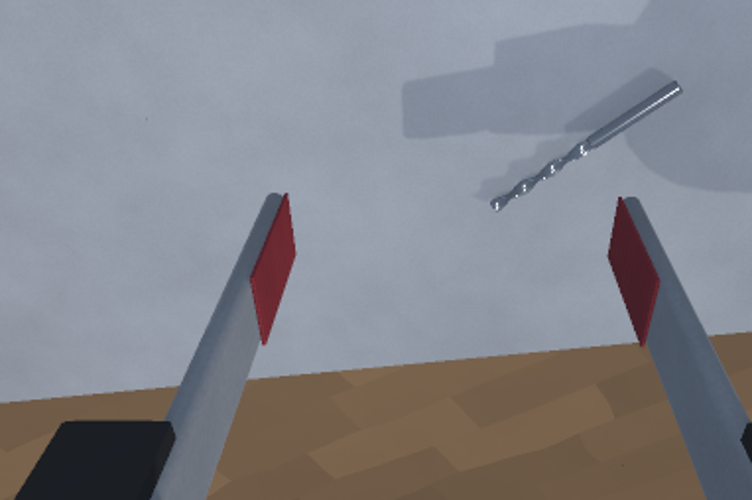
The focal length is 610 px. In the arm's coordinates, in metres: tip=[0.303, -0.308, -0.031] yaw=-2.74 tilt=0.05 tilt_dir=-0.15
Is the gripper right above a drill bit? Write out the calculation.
Drill bit: pixel (593, 140)
Going straight down, the gripper lands at: (457, 131)
Offset right in the picture ≈ 0.040 m
Offset up in the picture ≈ 0.000 m
Picture right, in the arm's axes = (cos(yaw), sin(yaw)) = (cos(-2.74), sin(-2.74)) = (-0.920, -0.391)
Picture up, in the arm's axes = (-sin(yaw), cos(yaw)) = (0.391, -0.920)
Move = offset right * picture right + offset up * picture up = 0.040 * (-0.920, -0.391) + 0.000 * (0.391, -0.920) = (-0.037, -0.016) m
New position = tip + move = (0.303, -0.308) + (-0.037, -0.016) = (0.266, -0.324) m
Distance to move = sqrt((-0.037)^2 + (-0.016)^2) = 0.040 m
Lined up (within 0.02 m)? 0.040 >= 0.02, so no
